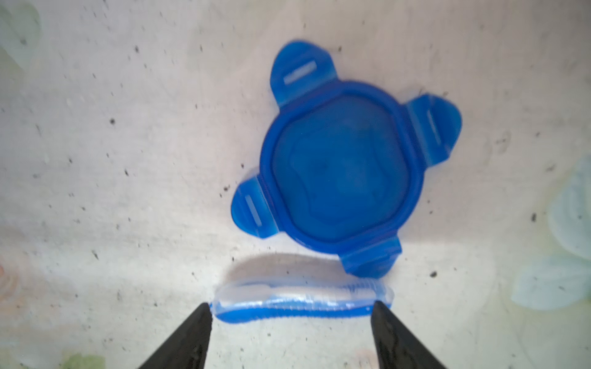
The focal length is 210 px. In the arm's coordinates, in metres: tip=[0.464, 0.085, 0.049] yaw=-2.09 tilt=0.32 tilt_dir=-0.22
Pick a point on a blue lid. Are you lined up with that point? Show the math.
Blue lid: at (351, 146)
Where the gripper would land: (297, 264)
Error right in the picture ~ 0.030 m
Error up in the picture ~ 0.070 m
Picture right, in the arm's axes = (cos(yaw), sin(yaw)) = (cos(-2.09), sin(-2.09)) = (-0.496, -0.868)
Picture up, in the arm's axes = (-sin(yaw), cos(yaw)) = (0.868, -0.496)
Move = error right * picture right + error up * picture up = 0.030 * (-0.496, -0.868) + 0.070 * (0.868, -0.496) = (0.046, -0.061) m
Target = tip + move = (0.464, 0.085) + (0.046, -0.061) = (0.510, 0.024) m
Length of the move = sqrt(0.046**2 + (-0.061)**2) = 0.076 m
Lined up (within 0.02 m)? 0.076 >= 0.02, so no
